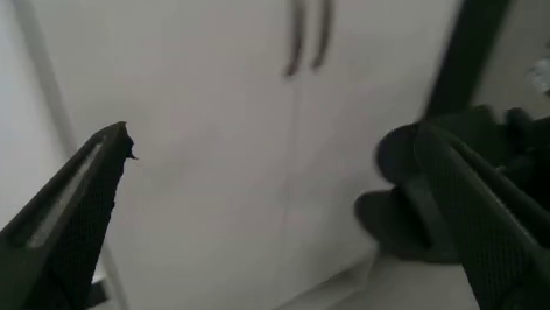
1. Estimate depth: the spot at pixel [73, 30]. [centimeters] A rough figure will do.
22 centimeters.
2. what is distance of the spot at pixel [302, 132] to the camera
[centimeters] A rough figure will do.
39 centimeters.
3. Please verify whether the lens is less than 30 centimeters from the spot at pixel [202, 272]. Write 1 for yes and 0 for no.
0
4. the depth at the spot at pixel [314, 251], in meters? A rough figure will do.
0.56 meters.
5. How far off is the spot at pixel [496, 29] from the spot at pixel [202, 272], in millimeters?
529 millimeters.
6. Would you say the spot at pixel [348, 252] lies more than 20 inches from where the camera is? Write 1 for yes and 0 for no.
1
